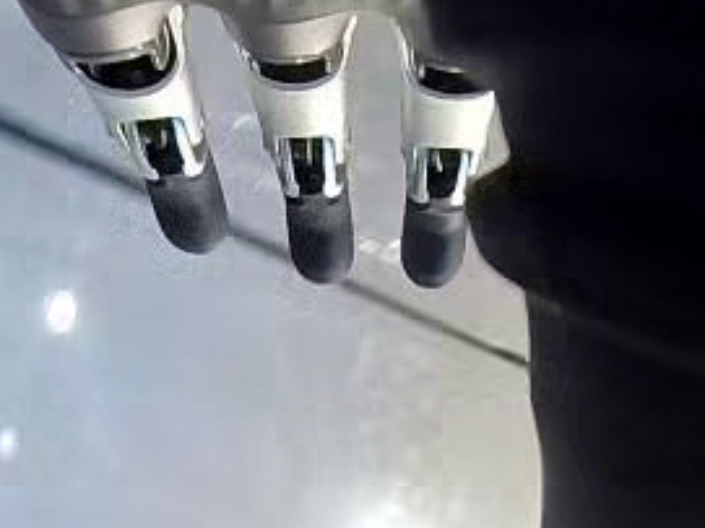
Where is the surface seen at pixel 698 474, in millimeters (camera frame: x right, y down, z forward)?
(27, 16, 58)

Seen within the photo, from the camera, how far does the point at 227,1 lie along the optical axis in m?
0.093

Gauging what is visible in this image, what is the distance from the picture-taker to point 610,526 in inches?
2.64

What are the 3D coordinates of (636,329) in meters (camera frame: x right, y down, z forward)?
(0.021, 0.005, 0.056)

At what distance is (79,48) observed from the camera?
0.125m

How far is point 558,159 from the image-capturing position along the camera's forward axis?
0.202 ft

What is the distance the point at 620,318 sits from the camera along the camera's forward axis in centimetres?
5.6

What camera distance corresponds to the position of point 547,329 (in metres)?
0.065

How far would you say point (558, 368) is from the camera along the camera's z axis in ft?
0.216

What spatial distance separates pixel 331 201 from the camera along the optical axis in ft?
0.584

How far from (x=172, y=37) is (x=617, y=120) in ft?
0.316

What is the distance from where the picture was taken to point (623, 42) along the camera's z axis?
55mm

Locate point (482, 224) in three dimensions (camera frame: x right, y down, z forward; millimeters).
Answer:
(11, -3, 68)
